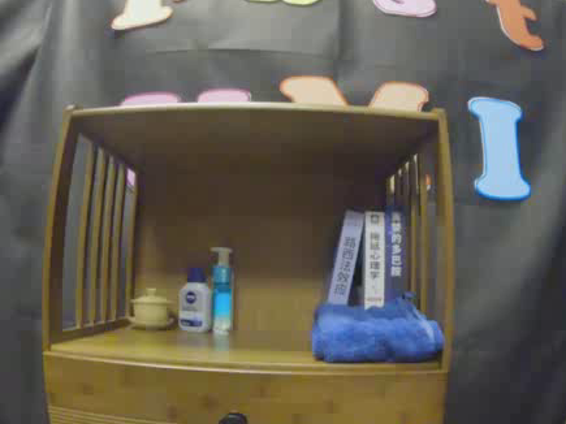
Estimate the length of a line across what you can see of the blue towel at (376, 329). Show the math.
True size ~ 16.4 cm
Edge pixels: (311, 331), (438, 328)
Size in pixels = sqrt((438 - 311)**2 + (331 - 328)**2) = 127 px
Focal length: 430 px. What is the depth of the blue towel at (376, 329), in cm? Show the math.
Distance from the camera = focal length * true size / size in pixels = 430 * 16.4 / 127 = 55.5 cm
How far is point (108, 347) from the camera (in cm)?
56.8
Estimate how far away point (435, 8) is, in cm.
93.1
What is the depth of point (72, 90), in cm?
82.0
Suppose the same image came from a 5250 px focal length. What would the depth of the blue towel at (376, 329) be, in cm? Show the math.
Distance from the camera = focal length * true size / size in pixels = 5250 * 16.4 / 127 = 678.0 cm
